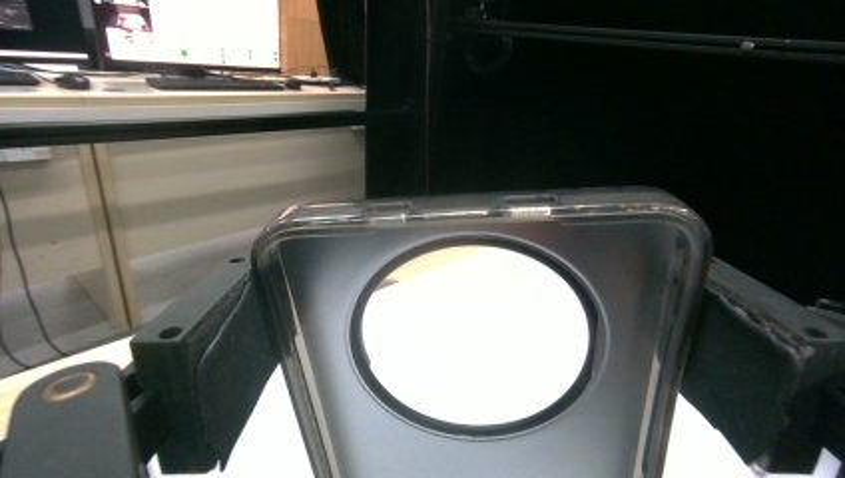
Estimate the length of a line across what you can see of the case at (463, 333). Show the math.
Actual span ≈ 7.7 cm
Endpoints: (276, 333), (690, 333)
Apparent span = 690 - 276 = 414 px
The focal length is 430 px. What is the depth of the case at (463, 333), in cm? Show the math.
Depth = focal length * actual span / apparent span = 430 * 7.7 / 414 = 8.0 cm
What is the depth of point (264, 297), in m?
0.082
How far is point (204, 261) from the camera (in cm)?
164.7
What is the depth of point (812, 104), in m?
0.939
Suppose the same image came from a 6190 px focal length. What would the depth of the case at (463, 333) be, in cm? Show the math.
Depth = focal length * actual span / apparent span = 6190 * 7.7 / 414 = 115.1 cm
